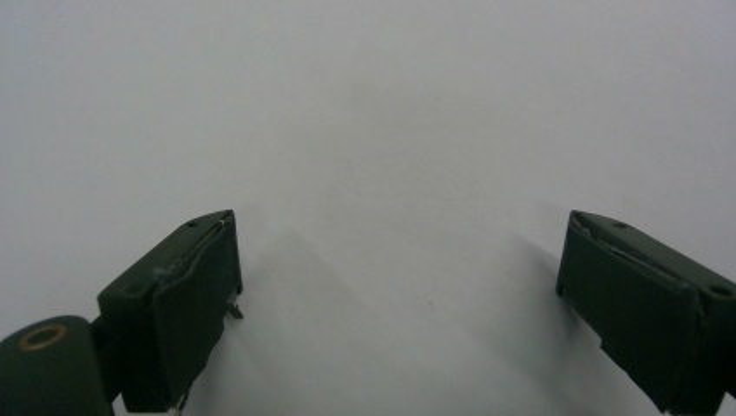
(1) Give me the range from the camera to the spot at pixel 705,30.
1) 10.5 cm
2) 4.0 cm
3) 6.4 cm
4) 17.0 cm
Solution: 4) 17.0 cm
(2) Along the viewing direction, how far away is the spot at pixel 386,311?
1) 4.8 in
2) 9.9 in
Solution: 1) 4.8 in
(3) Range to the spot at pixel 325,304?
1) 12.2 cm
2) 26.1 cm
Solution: 1) 12.2 cm
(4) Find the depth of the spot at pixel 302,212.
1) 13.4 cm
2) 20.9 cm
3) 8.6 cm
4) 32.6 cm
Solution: 1) 13.4 cm
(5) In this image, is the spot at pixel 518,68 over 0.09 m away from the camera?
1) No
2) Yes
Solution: 2) Yes
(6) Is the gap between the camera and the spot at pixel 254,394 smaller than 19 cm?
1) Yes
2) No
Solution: 1) Yes
